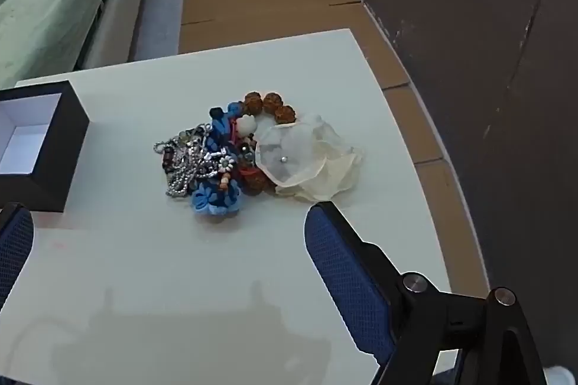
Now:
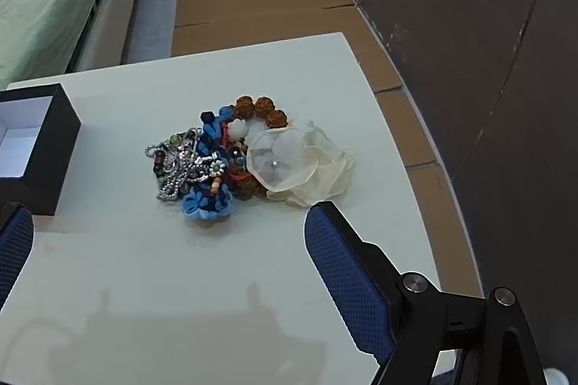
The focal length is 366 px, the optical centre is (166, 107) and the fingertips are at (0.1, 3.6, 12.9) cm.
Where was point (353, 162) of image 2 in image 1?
[361, 157]
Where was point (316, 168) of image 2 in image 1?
[325, 163]
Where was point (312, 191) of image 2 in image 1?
[321, 186]
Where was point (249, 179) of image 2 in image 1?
[258, 175]
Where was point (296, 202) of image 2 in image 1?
[305, 197]
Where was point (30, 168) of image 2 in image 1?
[39, 165]
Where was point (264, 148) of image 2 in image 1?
[273, 143]
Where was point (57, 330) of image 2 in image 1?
[62, 328]
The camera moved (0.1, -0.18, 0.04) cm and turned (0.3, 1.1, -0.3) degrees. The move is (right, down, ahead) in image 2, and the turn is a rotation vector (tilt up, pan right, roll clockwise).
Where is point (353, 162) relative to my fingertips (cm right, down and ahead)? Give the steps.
Match in image 1: (361, 157)
Lens distortion: too large to triangulate
Depth by eye ≈ 26.4 cm
Right of the camera ≈ 15.0 cm
Down from the camera ≈ 4.4 cm
Offset = (right, down, depth) - fingertips = (15.0, 4.4, 26.4) - (0.1, 3.6, 12.9) = (14.9, 0.8, 13.5) cm
If I closed now, would that point be between the fingertips? no
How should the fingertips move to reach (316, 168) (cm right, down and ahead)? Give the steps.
Match in image 1: (325, 163)
Lens distortion: too large to triangulate
Depth by eye ≈ 25.0 cm
Right of the camera ≈ 11.0 cm
Down from the camera ≈ 4.5 cm
Offset = (right, down, depth) - fingertips = (11.0, 4.5, 25.0) - (0.1, 3.6, 12.9) = (10.9, 0.9, 12.1) cm
If I closed now, would that point be between the fingertips? no
